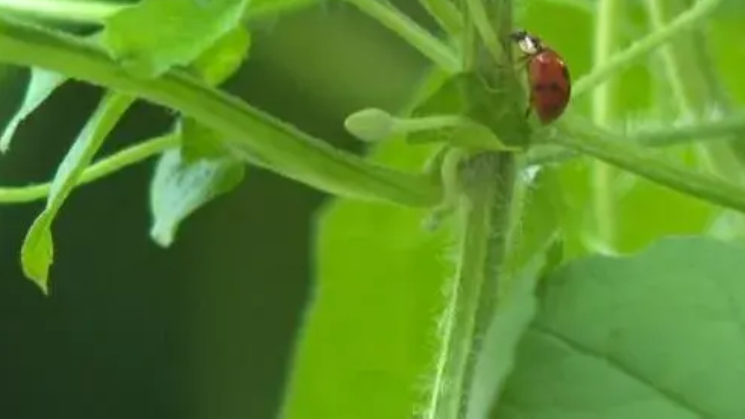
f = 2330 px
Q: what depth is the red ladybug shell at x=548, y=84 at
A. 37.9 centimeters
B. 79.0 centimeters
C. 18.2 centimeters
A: C
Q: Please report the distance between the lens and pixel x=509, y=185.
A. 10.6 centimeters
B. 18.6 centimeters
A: B
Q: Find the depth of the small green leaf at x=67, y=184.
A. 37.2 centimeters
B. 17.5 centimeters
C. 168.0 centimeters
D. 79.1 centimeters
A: B
